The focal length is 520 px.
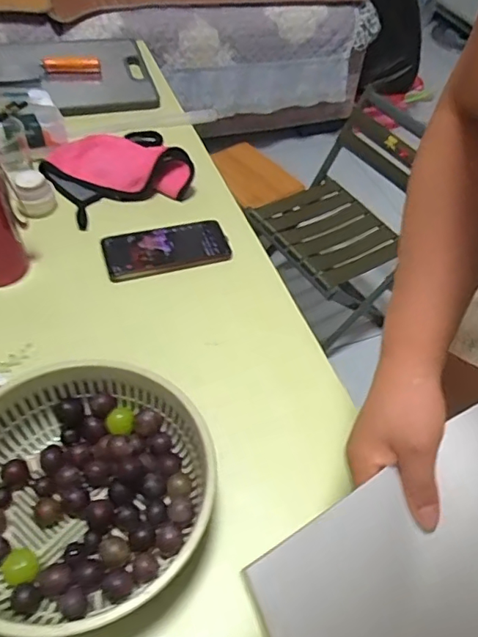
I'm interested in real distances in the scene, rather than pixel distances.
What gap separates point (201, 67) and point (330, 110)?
20.89 inches

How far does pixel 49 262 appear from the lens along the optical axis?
0.675m

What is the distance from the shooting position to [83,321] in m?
0.642

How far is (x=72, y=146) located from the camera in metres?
0.805

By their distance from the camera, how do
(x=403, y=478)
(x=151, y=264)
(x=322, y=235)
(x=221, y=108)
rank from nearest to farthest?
(x=403, y=478), (x=151, y=264), (x=322, y=235), (x=221, y=108)

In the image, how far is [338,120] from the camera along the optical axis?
72.57 inches

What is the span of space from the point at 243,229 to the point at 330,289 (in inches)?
13.00

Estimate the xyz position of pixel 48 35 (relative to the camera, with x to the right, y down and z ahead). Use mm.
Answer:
(-476, -713, 1344)

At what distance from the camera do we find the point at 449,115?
1.172 feet

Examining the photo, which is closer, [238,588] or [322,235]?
[238,588]

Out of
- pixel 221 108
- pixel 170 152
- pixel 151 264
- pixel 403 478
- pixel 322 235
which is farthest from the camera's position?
pixel 221 108

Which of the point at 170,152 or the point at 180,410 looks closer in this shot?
the point at 180,410

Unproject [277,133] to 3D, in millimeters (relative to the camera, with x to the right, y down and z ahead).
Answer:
(138, -636, 1787)

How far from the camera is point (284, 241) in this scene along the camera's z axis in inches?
43.22

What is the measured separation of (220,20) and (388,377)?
135.9 cm

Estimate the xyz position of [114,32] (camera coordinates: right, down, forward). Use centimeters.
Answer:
(-31.2, -72.7, 134.9)

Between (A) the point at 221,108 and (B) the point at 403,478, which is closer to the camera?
(B) the point at 403,478

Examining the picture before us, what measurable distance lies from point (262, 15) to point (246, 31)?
6.3 cm

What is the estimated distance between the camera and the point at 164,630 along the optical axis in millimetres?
425

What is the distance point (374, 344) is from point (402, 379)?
3.042 feet

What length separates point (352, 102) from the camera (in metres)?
1.766

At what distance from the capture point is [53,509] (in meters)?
0.465

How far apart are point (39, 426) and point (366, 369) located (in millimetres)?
871
